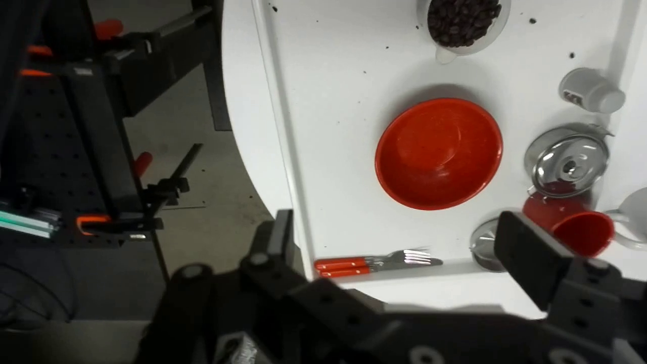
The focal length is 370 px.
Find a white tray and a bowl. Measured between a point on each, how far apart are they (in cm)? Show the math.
White tray: at (354, 70), depth ≈ 48.6 cm
Bowl: at (438, 150), depth ≈ 53.7 cm
Offset across the image ≈ 16.3 cm
Depth offset = 53.7 − 48.6 = 5.1 cm
Straight-line distance = √(offset across the image² + depth offset²) = √(16.3² + 5.1²) = 17.1 cm
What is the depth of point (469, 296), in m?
0.716
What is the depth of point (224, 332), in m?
0.113
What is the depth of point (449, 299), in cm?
71.9
